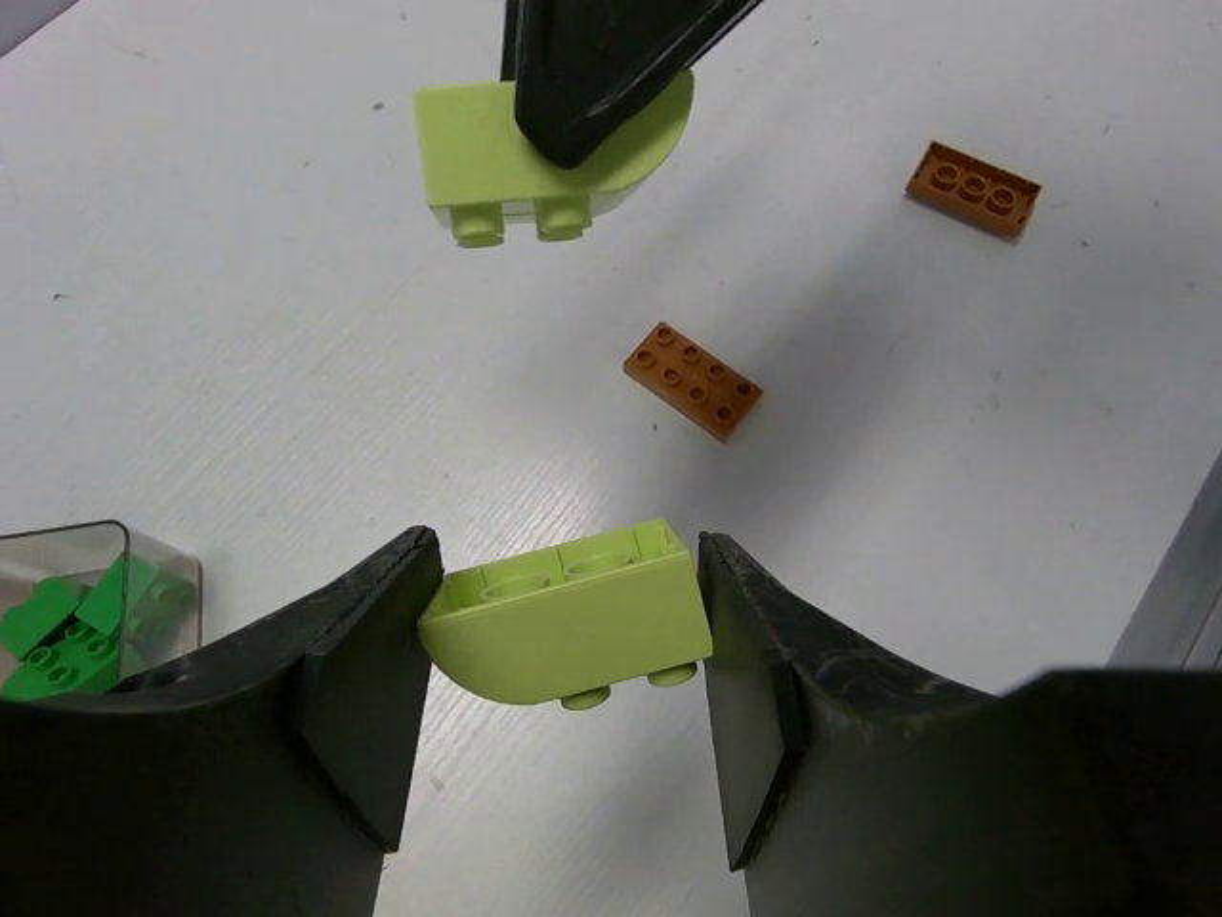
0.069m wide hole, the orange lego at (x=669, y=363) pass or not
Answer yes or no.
Yes
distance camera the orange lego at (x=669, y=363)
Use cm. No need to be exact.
37
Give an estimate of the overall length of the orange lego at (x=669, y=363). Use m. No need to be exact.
0.06
